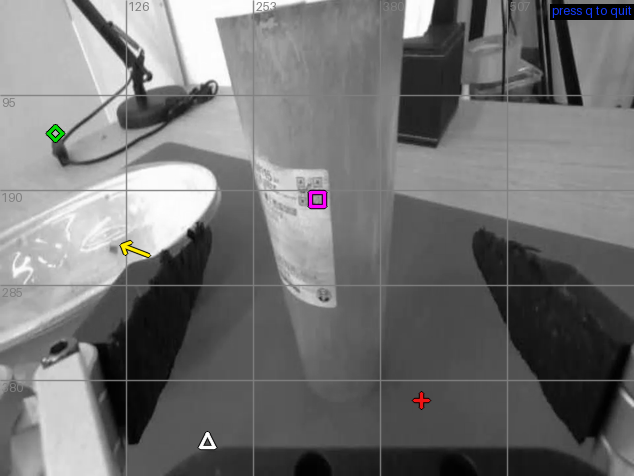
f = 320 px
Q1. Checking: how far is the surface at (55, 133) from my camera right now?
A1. About 0.933 meters from the camera.

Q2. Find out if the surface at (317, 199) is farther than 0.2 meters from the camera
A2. nope

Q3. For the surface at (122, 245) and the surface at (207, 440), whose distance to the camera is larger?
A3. Looks like the surface at (122, 245).

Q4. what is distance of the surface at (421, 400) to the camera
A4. 0.198 meters from the camera.

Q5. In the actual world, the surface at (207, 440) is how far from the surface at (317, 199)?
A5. Estimated: 0.145 meters.

